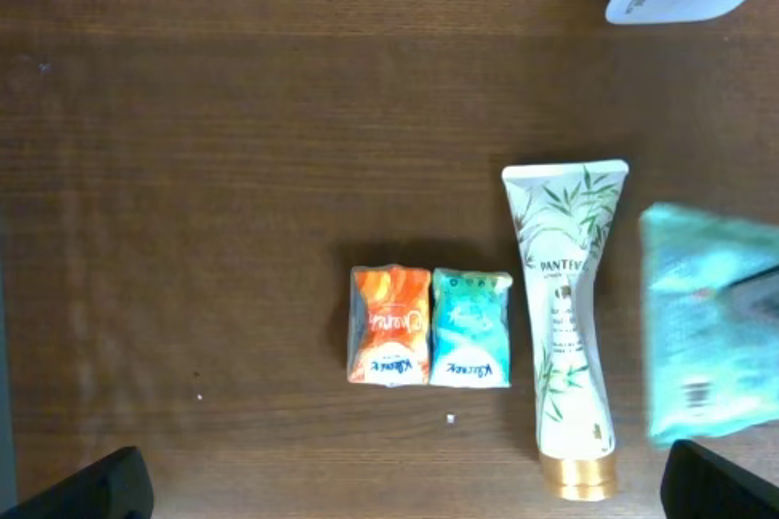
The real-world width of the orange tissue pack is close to 5.1 centimetres.
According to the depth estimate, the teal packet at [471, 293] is 32.5 centimetres from the camera.
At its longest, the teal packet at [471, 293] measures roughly 7.2 centimetres.
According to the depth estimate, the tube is 32.3 centimetres from the camera.
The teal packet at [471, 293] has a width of 4.7 centimetres.
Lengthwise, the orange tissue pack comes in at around 7.5 centimetres.
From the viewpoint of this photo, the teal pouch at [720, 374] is 32.6 centimetres away.
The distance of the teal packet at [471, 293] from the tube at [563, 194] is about 8.4 centimetres.
